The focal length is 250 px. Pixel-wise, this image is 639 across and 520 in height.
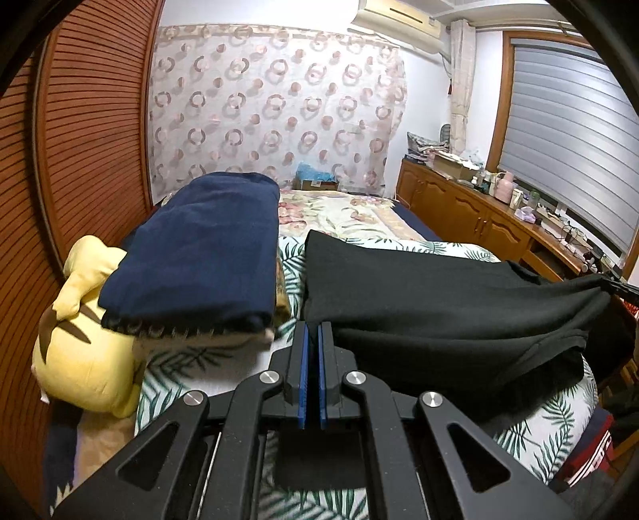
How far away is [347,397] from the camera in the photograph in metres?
0.072

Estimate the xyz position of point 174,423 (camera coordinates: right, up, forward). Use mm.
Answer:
(-39, -44, 52)

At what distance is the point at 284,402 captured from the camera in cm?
7.0

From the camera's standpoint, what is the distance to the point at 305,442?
0.152 meters

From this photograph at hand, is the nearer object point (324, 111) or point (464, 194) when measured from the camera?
point (464, 194)

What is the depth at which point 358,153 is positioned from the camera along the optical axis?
2005mm

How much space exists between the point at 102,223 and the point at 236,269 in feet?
2.546

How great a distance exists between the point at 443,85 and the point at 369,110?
952mm

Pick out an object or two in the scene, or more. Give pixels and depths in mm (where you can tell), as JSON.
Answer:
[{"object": "folded navy-blue cloth", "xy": [203, 248], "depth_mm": 212}, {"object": "yellow plush toy", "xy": [88, 348]}]

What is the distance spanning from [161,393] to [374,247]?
0.371 m

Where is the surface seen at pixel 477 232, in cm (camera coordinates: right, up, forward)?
(110.7, 25.2, 139.8)

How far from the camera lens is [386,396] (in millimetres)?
67

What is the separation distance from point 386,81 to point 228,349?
7.722 feet

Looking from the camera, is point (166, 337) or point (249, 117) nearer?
point (166, 337)

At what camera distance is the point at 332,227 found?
107.8cm

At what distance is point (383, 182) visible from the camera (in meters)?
2.237

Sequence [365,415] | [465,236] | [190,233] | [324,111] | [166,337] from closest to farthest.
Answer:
[365,415] → [166,337] → [190,233] → [465,236] → [324,111]

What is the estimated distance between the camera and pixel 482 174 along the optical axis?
1.556 meters
